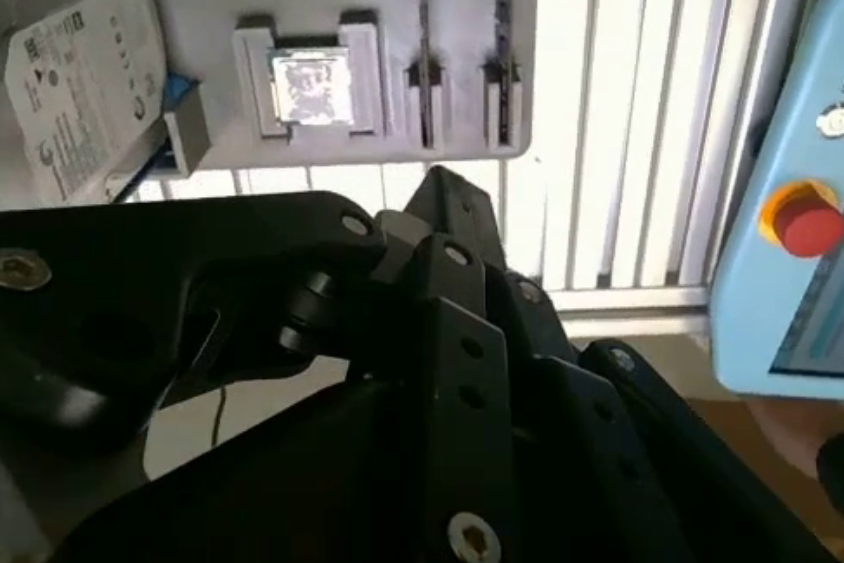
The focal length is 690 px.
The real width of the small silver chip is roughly 1.4 inches.
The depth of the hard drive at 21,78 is 8.3 inches.
